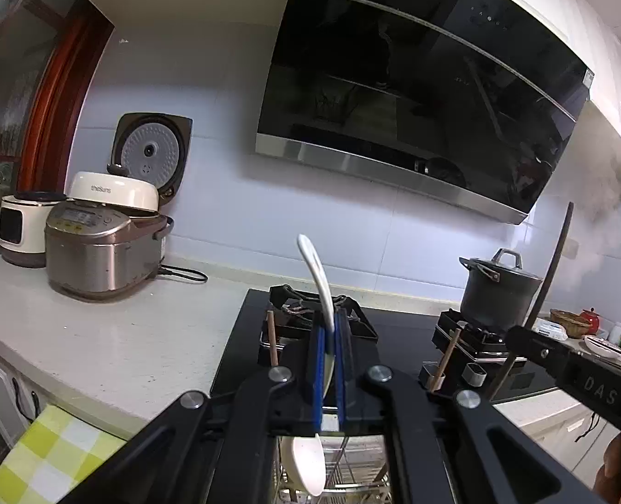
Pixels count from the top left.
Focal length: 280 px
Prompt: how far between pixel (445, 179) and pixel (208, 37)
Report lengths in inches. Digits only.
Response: 34.3

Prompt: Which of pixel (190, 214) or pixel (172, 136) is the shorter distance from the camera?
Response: pixel (172, 136)

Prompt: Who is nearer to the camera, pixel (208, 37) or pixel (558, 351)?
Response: pixel (558, 351)

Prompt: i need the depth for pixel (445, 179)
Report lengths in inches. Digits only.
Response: 28.1

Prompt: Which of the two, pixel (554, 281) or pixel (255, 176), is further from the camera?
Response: pixel (554, 281)

